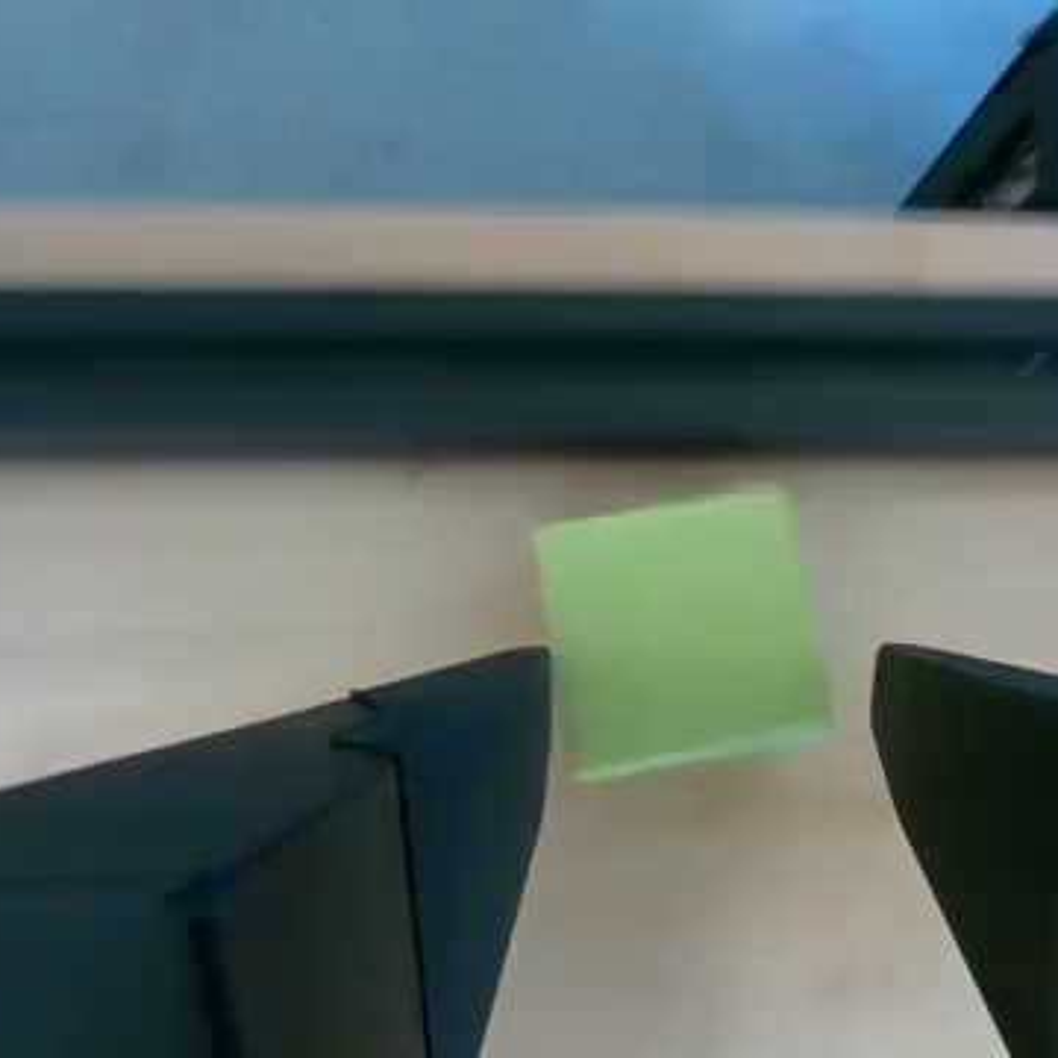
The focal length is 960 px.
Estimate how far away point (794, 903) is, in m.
0.140
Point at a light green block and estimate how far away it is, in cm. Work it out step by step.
Position in the image: (680, 630)
Endpoints: (657, 505), (703, 759)
Apparent span = √((703 - 657)² + (759 - 505)²) = 258 px
Real span ≈ 3.0 cm
Distance from the camera = focal length × real span / apparent span = 960 × 3.0 / 258 = 11.2 cm
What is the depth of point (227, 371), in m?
0.131
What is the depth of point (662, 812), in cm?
14.0
